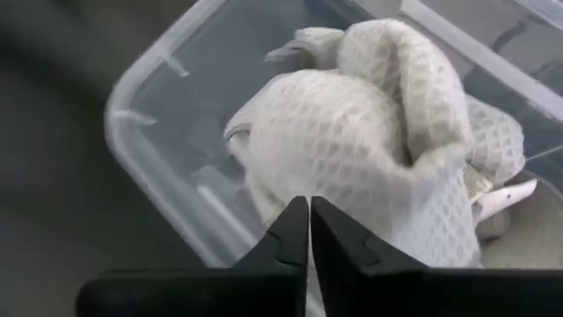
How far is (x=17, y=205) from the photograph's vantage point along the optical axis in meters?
0.308

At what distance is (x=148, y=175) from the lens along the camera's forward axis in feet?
0.446

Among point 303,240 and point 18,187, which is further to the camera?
point 18,187

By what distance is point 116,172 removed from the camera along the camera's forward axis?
30.1cm

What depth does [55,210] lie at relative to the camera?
0.989 ft

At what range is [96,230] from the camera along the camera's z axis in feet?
0.956

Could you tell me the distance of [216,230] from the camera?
0.139 meters

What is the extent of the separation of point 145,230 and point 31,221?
0.134 meters

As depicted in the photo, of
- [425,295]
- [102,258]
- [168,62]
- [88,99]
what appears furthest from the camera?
[88,99]

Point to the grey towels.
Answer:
[369, 140]

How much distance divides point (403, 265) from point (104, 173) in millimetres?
326

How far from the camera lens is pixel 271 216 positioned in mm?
143

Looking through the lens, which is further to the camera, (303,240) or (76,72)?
(76,72)

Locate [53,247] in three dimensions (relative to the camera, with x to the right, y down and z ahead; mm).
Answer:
(-239, 92, 294)

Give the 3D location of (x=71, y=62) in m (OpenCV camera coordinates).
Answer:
(-0.252, -0.116, 0.336)

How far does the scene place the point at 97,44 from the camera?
33.7 centimetres

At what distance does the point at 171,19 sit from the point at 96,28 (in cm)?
9.8

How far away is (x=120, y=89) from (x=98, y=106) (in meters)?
0.224
